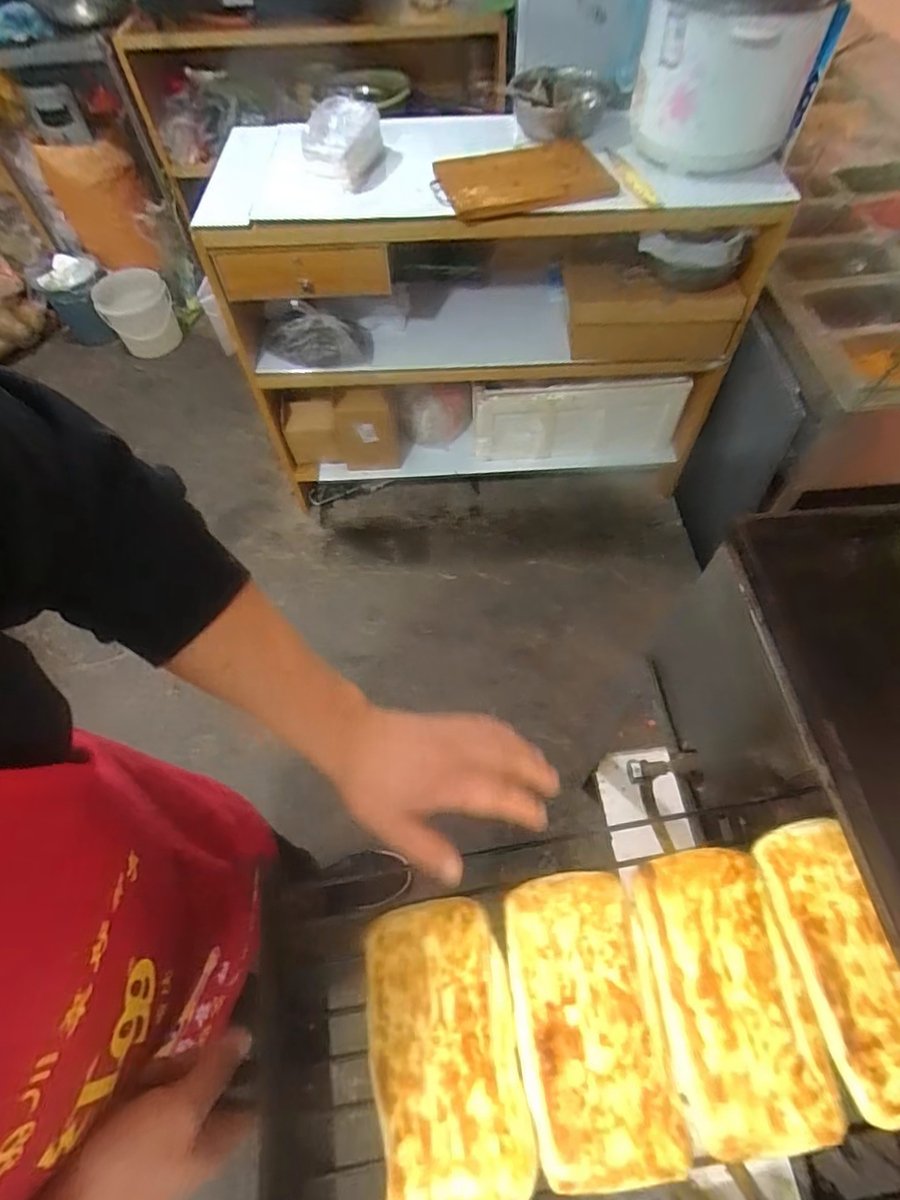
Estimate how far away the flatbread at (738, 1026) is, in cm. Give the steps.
Endpoints: (688, 850), (780, 1158)
Physical size: about 21.6 cm
Size in pixels = sqrt((780 - 688)^2 + (1158 - 850)^2) = 321 px
Focal length: about 570 px
Distance from the camera = focal length * physical size / size in pixels = 570 * 21.6 / 321 = 38.4 cm
